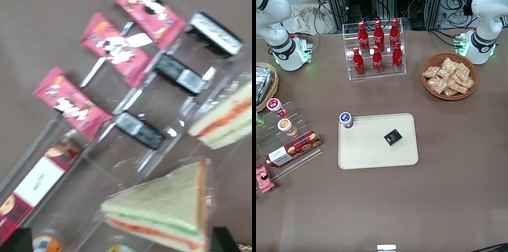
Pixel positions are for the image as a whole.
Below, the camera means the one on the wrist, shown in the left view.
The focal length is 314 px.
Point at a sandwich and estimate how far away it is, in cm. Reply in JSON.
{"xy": [164, 208], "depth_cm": 36.5}
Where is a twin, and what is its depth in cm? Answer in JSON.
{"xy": [250, 100], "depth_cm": 34.4}
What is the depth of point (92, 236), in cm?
59.1
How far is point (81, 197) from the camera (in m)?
0.584
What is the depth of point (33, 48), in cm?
56.0
